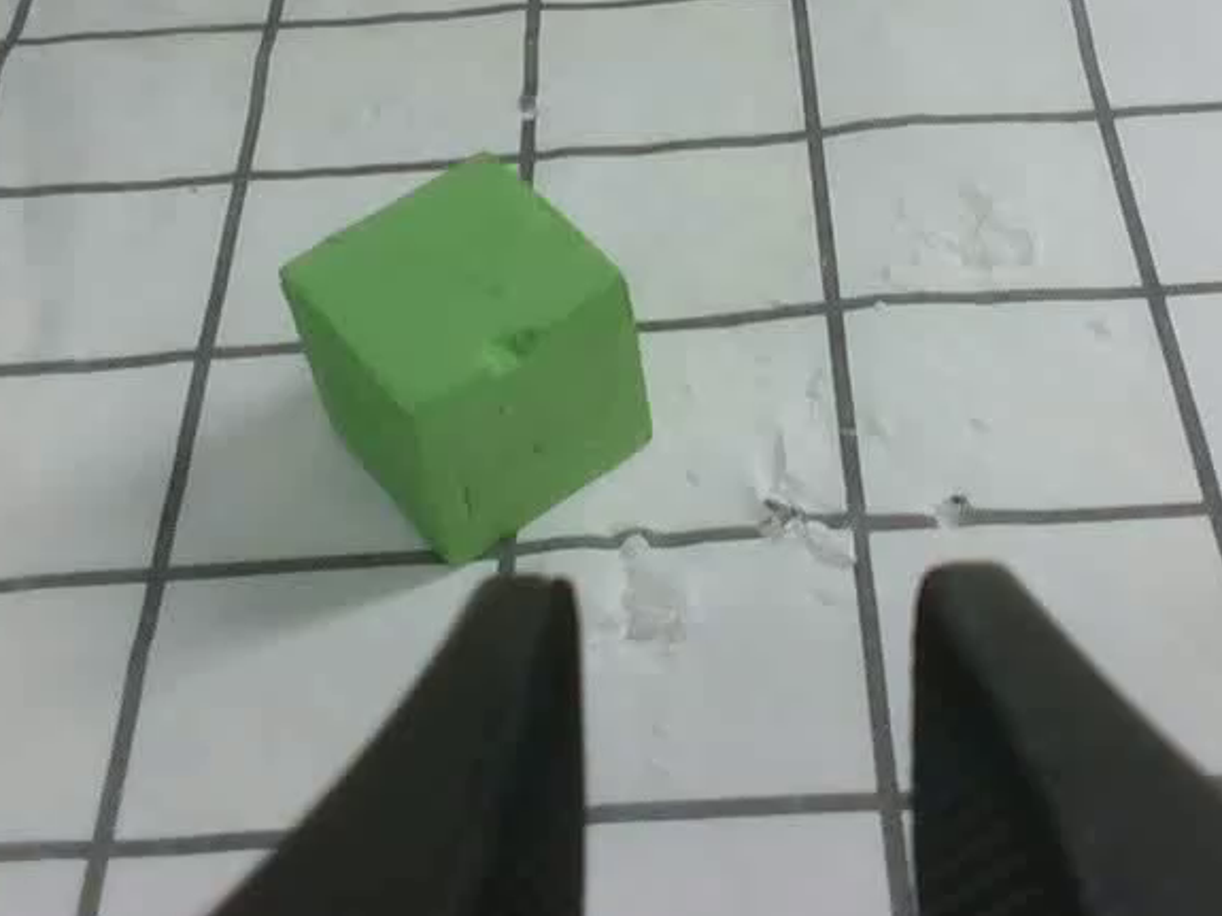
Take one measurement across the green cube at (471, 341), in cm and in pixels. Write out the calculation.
Physical size ≈ 4.5 cm
Endpoints: (378, 208), (577, 494)
Apparent size = √((577 - 378)² + (494 - 208)²) = 348 px
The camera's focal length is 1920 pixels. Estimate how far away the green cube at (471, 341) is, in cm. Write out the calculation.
Depth = focal length × physical size / apparent size = 1920 × 4.5 / 348 = 24.8 cm
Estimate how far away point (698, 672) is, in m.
0.23
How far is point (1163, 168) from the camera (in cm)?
28.5
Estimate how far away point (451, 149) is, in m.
0.30
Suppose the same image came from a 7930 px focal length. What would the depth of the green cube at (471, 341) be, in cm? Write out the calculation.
Depth = focal length × physical size / apparent size = 7930 × 4.5 / 348 = 102.5 cm
